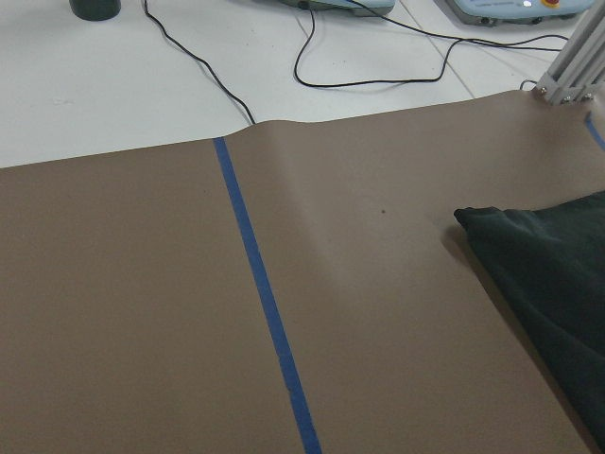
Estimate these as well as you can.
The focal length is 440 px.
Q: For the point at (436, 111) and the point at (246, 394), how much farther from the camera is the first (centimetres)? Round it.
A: 18cm
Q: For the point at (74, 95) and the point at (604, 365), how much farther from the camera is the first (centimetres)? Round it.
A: 24cm
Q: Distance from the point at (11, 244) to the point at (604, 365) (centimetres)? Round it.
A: 44cm
